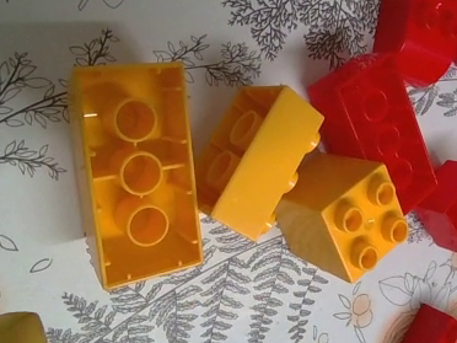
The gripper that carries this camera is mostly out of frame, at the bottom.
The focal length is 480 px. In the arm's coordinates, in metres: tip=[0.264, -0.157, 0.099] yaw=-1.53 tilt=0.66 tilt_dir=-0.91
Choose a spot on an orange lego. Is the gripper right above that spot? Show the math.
Orange lego: at (129, 112)
Where the gripper would land: (171, 253)
Offset right in the picture: about -0.010 m
Offset up in the picture: about 0.043 m
Picture right, in the arm's axes = (cos(yaw), sin(yaw)) = (cos(-1.53), sin(-1.53)) = (0.041, -0.999)
Picture up, in the arm's axes = (-sin(yaw), cos(yaw)) = (0.999, 0.041)
Move = offset right * picture right + offset up * picture up = -0.010 * (0.041, -0.999) + 0.043 * (0.999, 0.041) = (0.043, 0.012) m
Goal = tip + move = (0.264, -0.157) + (0.043, 0.012) = (0.307, -0.145) m
Distance to move = sqrt(0.043^2 + 0.012^2) = 0.045 m
Lined up (within 0.02 m)? 0.045 >= 0.02, so no
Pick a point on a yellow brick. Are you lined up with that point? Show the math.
Yellow brick: at (265, 133)
Where the gripper would land: (171, 253)
Offset right in the picture: about 0.028 m
Offset up in the picture: about 0.036 m
Picture right, in the arm's axes = (cos(yaw), sin(yaw)) = (cos(-1.53), sin(-1.53)) = (0.041, -0.999)
Picture up, in the arm's axes = (-sin(yaw), cos(yaw)) = (0.999, 0.041)
Move = offset right * picture right + offset up * picture up = 0.028 * (0.041, -0.999) + 0.036 * (0.999, 0.041) = (0.037, -0.026) m
Goal = tip + move = (0.264, -0.157) + (0.037, -0.026) = (0.301, -0.183) m
Distance to move = sqrt(0.037^2 + (-0.026)^2) = 0.045 m
Lined up (within 0.02 m)? 0.045 >= 0.02, so no
